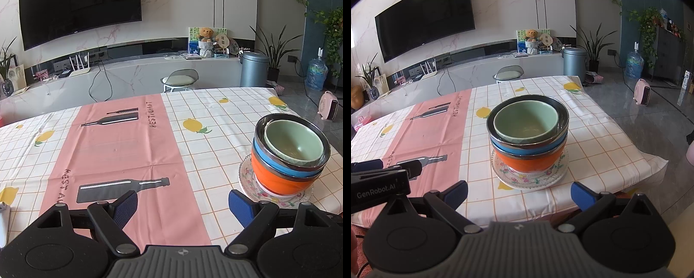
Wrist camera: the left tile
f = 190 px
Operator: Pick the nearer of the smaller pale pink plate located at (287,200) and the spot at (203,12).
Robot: the smaller pale pink plate located at (287,200)
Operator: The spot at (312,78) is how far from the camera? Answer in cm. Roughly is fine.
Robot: 186 cm
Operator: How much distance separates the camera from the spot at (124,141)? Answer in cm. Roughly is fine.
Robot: 45 cm
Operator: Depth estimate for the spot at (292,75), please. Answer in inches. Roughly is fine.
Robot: 80 in
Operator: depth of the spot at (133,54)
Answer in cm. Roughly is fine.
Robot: 171 cm
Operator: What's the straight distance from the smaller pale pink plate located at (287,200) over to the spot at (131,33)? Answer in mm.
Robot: 1795 mm
